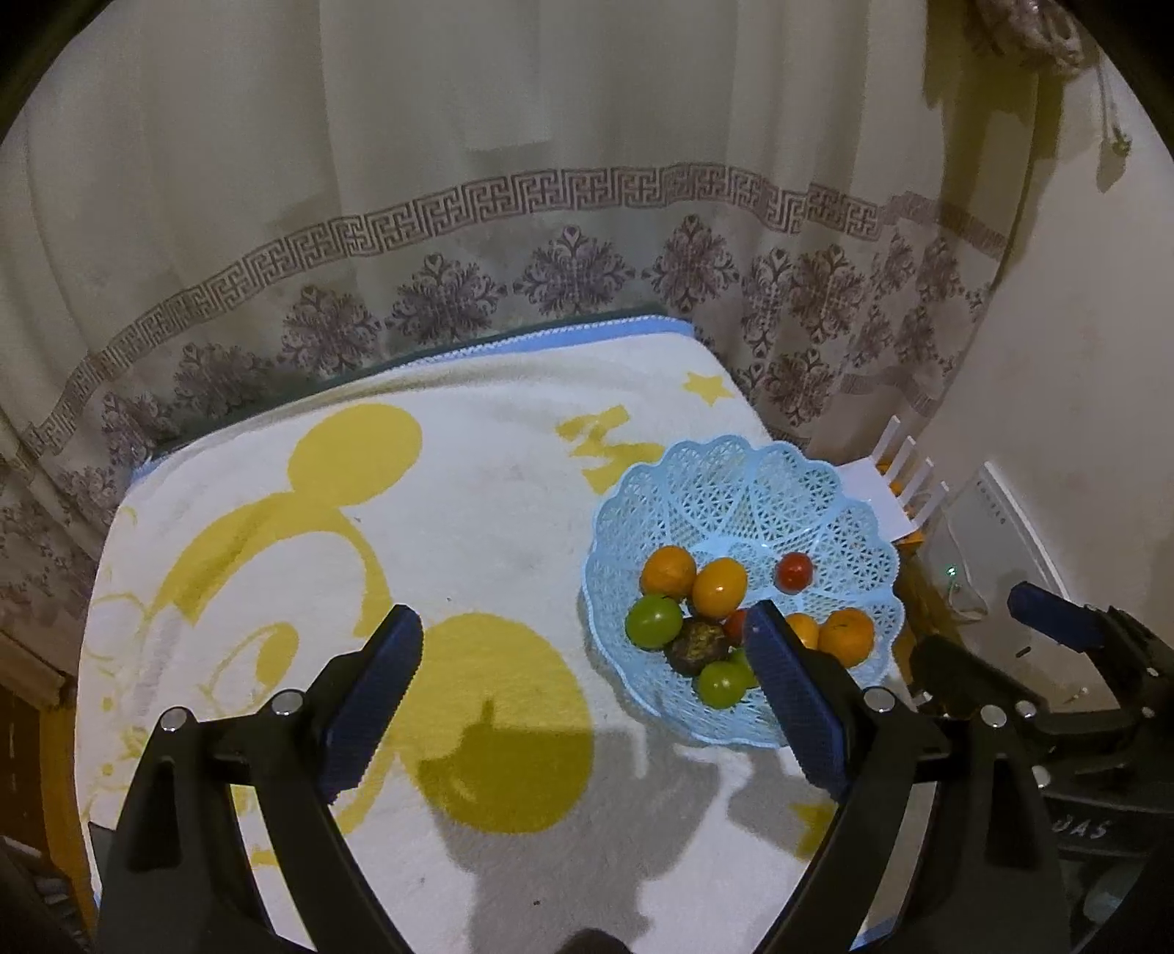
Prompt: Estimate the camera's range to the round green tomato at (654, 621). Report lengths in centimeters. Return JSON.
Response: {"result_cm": 26}

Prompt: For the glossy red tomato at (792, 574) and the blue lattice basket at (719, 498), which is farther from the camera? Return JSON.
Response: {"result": "blue lattice basket"}

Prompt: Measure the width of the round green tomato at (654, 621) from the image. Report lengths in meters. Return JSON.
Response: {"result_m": 0.03}

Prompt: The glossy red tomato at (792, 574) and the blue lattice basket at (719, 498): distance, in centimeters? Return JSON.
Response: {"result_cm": 8}

